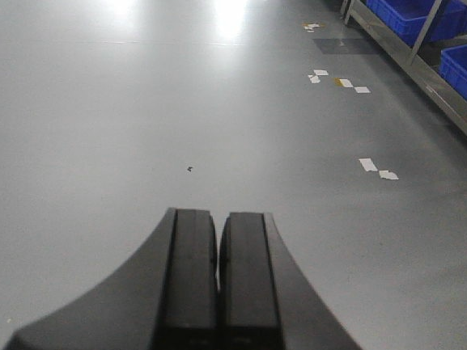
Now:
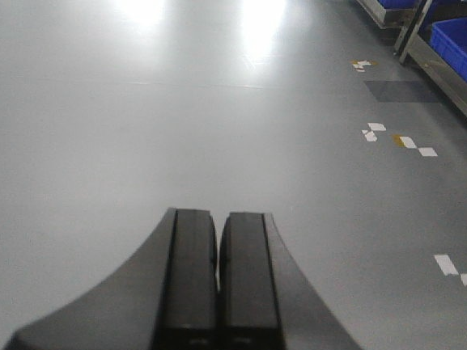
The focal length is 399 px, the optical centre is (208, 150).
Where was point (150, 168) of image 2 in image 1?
[123, 177]
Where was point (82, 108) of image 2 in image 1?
[50, 118]
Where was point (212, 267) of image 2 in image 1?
on the gripper
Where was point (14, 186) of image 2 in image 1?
out of view
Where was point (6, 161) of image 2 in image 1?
out of view
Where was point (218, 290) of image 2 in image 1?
on the gripper
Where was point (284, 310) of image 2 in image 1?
on the gripper
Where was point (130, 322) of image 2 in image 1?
on the gripper
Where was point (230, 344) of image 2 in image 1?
on the gripper
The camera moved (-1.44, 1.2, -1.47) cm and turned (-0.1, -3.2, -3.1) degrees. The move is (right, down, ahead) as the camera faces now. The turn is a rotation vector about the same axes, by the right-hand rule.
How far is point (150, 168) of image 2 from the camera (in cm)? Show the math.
Same point in image 1: (123, 177)
Lens distortion: small
Without the rotation = (123, 177) rotated by (0.1, 3.2, 3.1) degrees = (145, 172)
Shift in x = 145 - 150 = -5 px, too small to triangulate
Depth ~ 146.4 cm
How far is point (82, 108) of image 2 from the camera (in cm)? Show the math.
Same point in image 1: (50, 118)
Lens distortion: small
Without the rotation = (50, 118) rotated by (0.1, 3.2, 3.1) degrees = (77, 110)
Shift in x = 77 - 82 = -5 px, too small to triangulate
Depth ~ 167.6 cm
